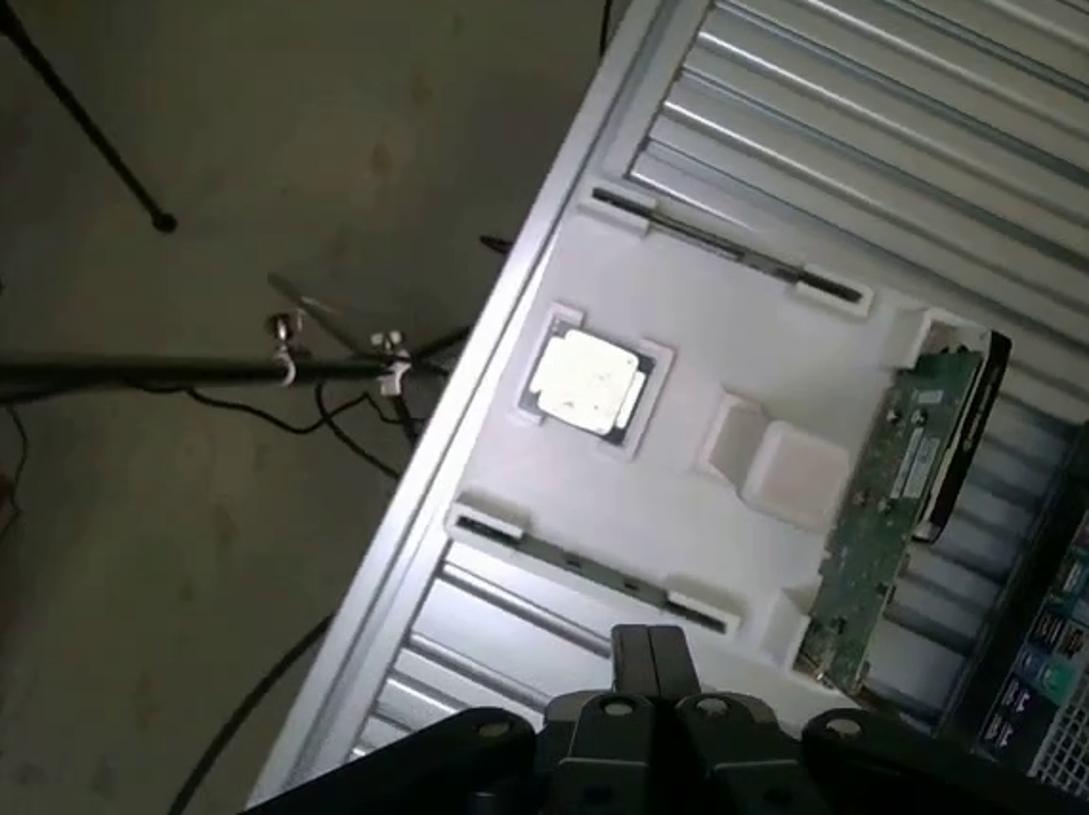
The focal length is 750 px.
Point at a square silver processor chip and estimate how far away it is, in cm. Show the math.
Position in the image: (587, 380)
Edges: (539, 362), (637, 404)
Size in pixels = sqrt((637 - 539)^2 + (404 - 362)^2) = 107 px
True size: about 5.1 cm
Distance from the camera = focal length * true size / size in pixels = 750 * 5.1 / 107 = 35.7 cm
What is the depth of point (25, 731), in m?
1.266
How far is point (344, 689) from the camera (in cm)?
38.6
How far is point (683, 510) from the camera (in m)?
0.371
